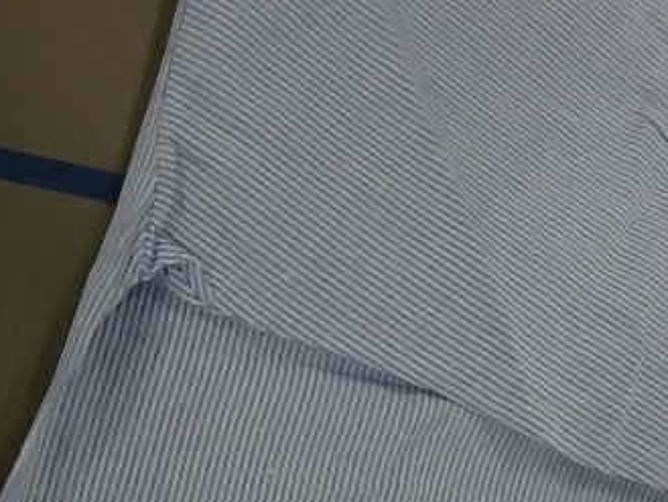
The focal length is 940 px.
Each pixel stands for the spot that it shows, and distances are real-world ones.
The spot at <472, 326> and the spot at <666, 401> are 0.08 m apart.
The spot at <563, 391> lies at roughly 0.32 m from the camera.
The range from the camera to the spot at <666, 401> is 0.33 m.
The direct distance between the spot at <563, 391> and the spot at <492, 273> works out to 0.05 m.
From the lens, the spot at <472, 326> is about 0.32 m away.
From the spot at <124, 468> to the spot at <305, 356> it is 0.07 m.
